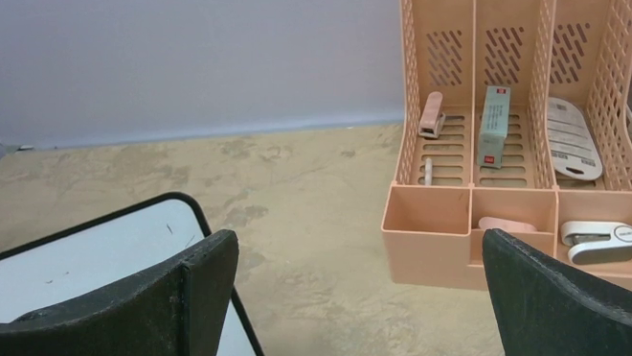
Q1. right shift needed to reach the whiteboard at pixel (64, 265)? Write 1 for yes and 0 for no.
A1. 0

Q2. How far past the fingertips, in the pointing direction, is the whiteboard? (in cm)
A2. 6.7 cm.

